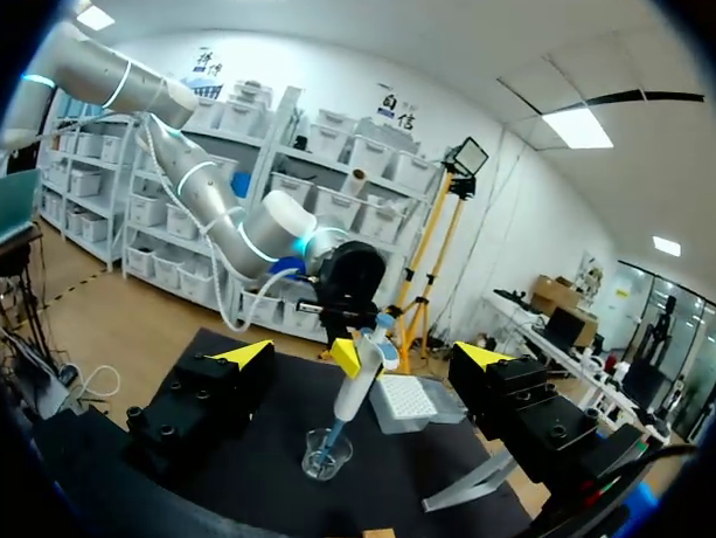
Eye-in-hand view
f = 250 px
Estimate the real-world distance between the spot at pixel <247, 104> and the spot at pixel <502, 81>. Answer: 2.06 meters
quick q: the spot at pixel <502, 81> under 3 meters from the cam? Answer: yes
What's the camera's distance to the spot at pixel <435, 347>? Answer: 2.47 meters
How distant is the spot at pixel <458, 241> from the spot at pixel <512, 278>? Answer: 0.97 meters
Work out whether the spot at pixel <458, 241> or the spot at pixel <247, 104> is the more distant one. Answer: the spot at pixel <458, 241>
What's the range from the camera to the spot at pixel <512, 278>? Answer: 2.57 meters
